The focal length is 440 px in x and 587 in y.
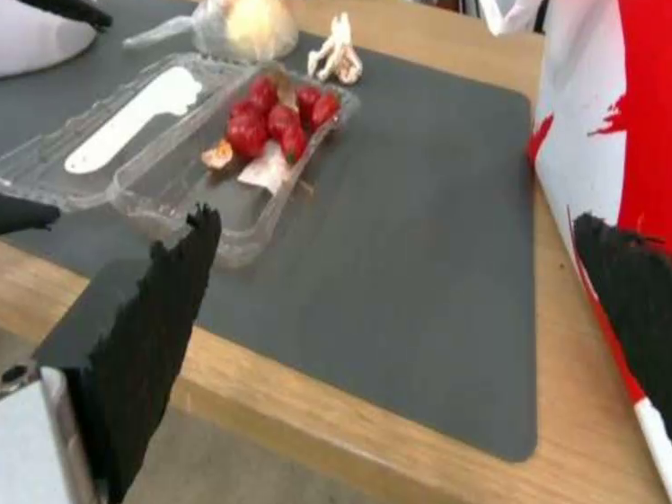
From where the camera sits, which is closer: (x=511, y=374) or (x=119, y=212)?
(x=511, y=374)

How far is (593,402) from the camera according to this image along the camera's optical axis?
24.4cm

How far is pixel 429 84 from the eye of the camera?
502mm

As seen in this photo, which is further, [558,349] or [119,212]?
[119,212]

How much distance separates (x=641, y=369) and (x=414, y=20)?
0.64 meters

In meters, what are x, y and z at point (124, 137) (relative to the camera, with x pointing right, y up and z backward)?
(-0.173, 0.070, -0.365)

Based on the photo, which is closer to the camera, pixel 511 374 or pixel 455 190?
pixel 511 374

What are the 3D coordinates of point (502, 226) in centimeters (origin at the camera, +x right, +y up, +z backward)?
(13.3, 1.5, -33.9)

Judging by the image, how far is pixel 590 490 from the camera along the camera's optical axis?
21.4 centimetres

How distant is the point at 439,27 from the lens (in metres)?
0.66

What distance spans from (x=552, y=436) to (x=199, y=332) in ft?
0.65

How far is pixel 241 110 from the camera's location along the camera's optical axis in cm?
36.9

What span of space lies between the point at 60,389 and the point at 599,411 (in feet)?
0.86

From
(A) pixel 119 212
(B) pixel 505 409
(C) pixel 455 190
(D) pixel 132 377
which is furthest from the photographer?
(C) pixel 455 190

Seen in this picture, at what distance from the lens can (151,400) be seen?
3.67 inches

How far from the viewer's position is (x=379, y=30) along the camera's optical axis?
0.62 m

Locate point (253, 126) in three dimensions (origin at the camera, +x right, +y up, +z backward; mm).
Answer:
(-66, 76, -351)

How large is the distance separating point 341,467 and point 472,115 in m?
0.34

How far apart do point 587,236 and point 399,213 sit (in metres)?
0.22

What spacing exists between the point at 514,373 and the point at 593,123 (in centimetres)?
11.4

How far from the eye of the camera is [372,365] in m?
0.25

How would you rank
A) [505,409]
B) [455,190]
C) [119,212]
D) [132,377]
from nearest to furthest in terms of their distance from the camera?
[132,377]
[505,409]
[119,212]
[455,190]

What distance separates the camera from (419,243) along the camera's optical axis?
31.8 cm
